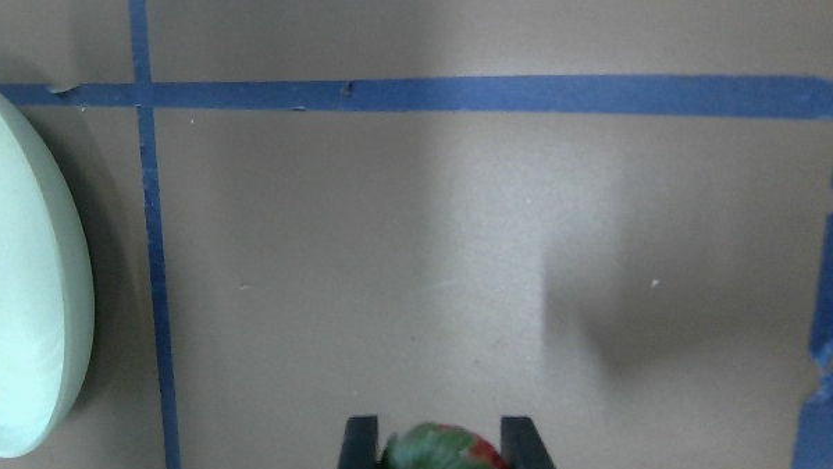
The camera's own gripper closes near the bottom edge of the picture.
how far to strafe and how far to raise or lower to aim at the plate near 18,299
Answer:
Jog 19.8 cm to the left and 0.4 cm up.
